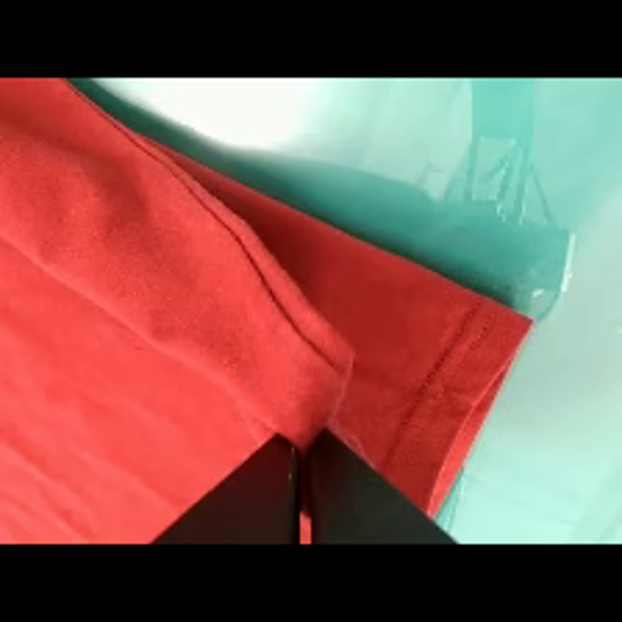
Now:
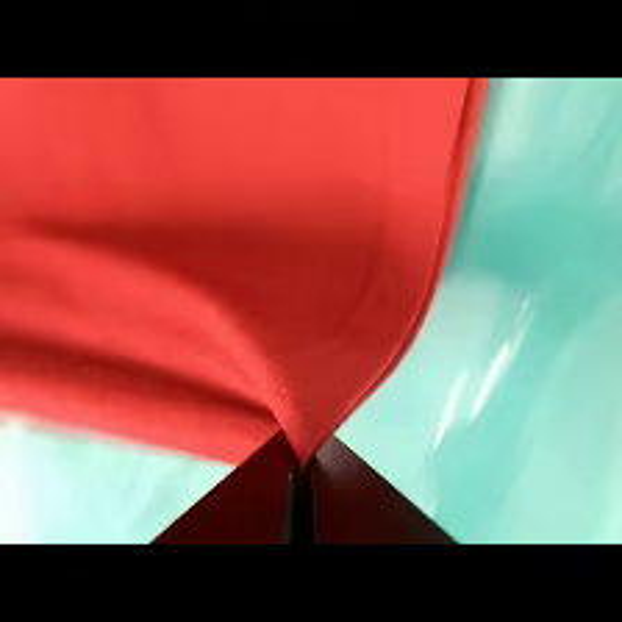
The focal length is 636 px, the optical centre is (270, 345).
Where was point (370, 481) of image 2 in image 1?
on the gripper
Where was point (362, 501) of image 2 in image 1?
on the gripper
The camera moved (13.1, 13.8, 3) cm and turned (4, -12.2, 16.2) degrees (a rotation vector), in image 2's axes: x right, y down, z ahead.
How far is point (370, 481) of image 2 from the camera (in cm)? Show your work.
Match in image 1: it moves with the camera, so can't triangulate
Depth ≈ 13.1 cm
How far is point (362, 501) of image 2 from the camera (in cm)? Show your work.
Match in image 1: it moves with the camera, so can't triangulate
Depth ≈ 12.1 cm
